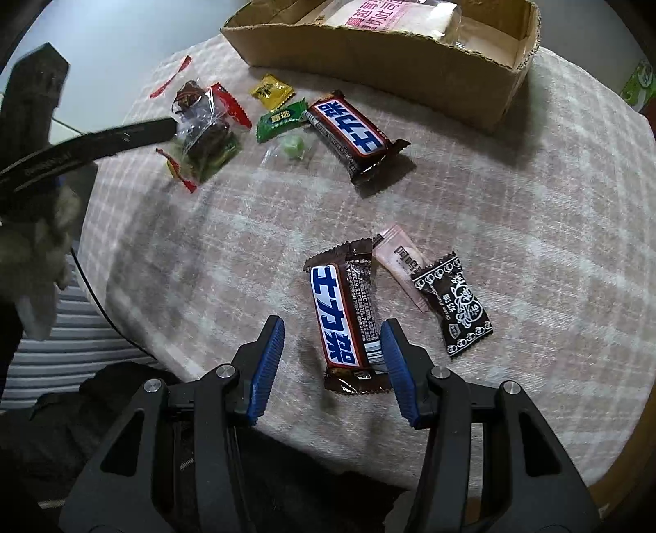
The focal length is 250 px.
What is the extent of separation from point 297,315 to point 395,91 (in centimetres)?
17.0

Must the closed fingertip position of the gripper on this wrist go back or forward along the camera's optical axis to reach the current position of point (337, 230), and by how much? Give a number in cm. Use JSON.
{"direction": "forward", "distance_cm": 2.1}

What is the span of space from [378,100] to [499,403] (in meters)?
0.193

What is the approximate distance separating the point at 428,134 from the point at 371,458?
0.213m

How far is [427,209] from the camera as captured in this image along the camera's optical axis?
0.138 m

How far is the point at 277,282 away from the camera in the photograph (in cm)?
15.6

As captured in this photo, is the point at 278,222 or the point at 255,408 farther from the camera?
the point at 278,222

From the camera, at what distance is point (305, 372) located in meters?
0.142

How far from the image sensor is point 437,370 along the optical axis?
75mm

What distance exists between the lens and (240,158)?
0.602 ft

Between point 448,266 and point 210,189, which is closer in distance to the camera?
point 448,266

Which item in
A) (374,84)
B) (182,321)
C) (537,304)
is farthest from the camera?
(182,321)

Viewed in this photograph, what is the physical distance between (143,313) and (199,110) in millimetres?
194

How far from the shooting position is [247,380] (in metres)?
0.074

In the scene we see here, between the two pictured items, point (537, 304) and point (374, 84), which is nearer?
point (537, 304)

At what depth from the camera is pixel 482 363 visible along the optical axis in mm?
114

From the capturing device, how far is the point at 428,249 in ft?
0.438

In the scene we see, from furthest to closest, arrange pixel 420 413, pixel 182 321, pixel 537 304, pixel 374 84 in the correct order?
1. pixel 182 321
2. pixel 374 84
3. pixel 537 304
4. pixel 420 413

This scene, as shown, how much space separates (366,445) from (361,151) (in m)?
0.176

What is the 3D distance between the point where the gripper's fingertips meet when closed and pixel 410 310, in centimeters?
4.4

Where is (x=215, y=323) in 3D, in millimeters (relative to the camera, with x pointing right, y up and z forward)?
(-83, -47, 166)

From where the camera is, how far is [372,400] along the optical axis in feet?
0.420

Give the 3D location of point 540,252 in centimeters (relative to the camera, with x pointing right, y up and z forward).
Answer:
(12.7, 0.4, 11.3)

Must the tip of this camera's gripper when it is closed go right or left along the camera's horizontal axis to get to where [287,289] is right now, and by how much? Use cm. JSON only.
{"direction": "left", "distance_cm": 2.7}

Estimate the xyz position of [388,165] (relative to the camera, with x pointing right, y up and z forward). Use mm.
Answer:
(37, 59, 148)

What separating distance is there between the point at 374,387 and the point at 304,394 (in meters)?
0.044

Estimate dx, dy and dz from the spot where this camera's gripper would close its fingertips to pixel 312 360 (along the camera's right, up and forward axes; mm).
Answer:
(-11, -24, 13)
